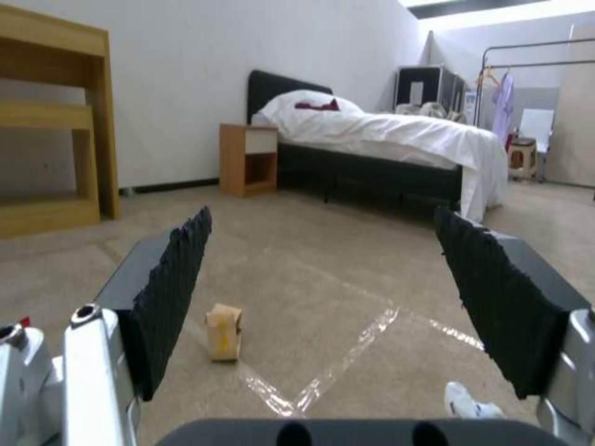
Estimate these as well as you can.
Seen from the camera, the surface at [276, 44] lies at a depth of 3.19 m.
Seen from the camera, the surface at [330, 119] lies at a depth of 2.45 m.
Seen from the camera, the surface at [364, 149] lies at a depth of 2.24 m.
